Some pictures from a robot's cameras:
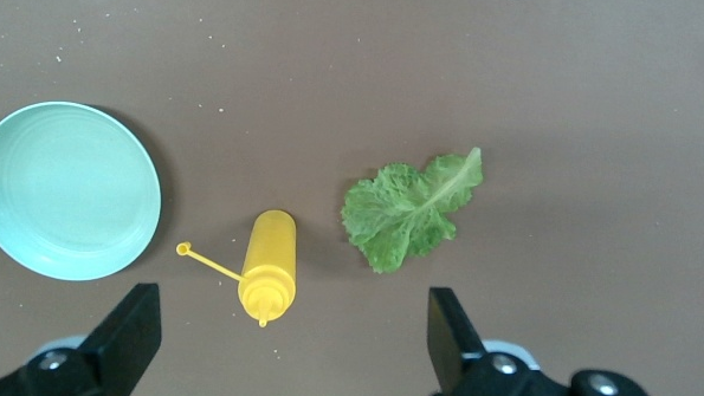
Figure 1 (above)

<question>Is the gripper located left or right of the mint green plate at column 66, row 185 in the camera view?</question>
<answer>right</answer>
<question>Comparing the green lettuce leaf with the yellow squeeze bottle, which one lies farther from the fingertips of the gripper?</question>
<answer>the green lettuce leaf</answer>
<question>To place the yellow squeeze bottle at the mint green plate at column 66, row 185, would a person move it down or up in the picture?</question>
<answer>up</answer>
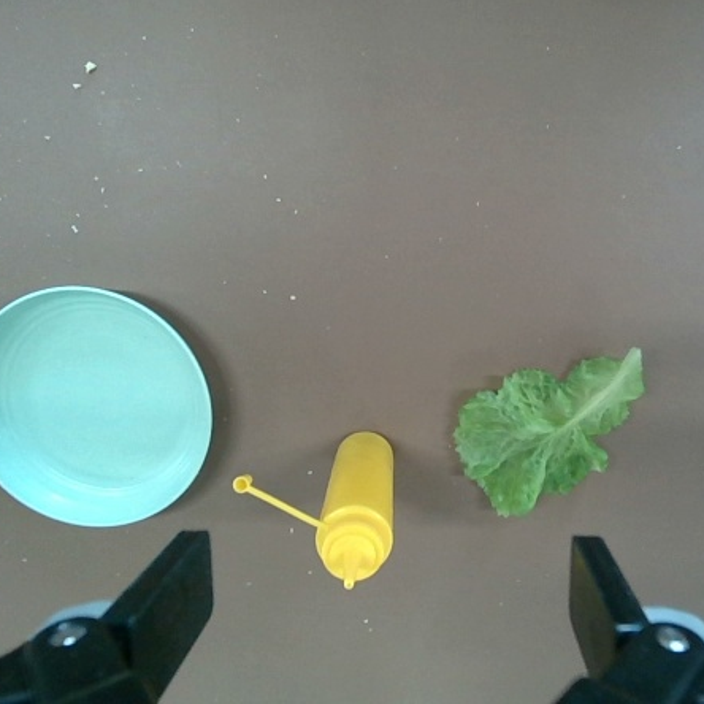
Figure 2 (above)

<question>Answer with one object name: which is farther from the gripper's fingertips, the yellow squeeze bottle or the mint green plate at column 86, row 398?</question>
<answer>the mint green plate</answer>
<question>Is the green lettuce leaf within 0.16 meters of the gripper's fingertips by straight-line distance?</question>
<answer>no</answer>
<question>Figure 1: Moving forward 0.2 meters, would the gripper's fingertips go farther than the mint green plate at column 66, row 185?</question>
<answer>no</answer>
